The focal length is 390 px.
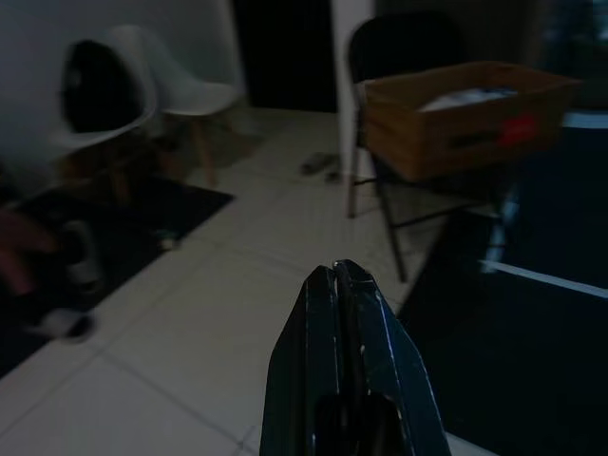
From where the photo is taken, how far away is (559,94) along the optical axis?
921 millimetres

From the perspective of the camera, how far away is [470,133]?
2.967 feet

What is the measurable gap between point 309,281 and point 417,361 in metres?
0.029

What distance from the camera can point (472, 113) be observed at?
0.876 meters

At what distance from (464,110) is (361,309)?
2.946 feet

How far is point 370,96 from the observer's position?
40.39 inches

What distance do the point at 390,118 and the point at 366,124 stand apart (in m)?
0.146

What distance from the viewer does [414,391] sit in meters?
0.067

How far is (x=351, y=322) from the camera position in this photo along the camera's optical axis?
0.076 m

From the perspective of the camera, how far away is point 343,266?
9.7 centimetres

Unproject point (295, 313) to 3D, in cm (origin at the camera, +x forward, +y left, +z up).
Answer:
(8.3, 0.3, -1.8)

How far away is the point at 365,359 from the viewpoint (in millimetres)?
69

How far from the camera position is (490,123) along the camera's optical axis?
2.965 ft

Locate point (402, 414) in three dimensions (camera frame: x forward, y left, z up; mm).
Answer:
(62, -15, -30)

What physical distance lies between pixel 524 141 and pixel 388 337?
1063mm

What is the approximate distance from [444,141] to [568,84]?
33.3cm

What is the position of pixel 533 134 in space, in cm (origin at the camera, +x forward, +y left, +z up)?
(96.5, -55.7, 23.0)

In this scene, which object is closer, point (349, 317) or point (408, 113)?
point (349, 317)
